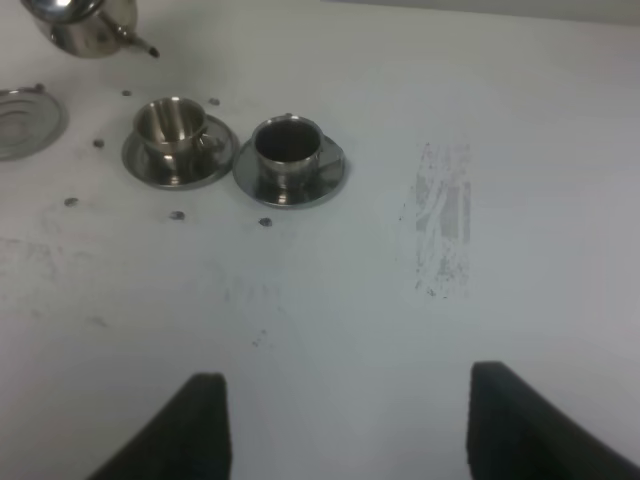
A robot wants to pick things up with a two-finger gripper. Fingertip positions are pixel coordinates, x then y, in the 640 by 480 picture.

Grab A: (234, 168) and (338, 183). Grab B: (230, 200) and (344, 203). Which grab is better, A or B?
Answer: A

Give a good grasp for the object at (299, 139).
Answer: [[234, 179], [344, 182]]

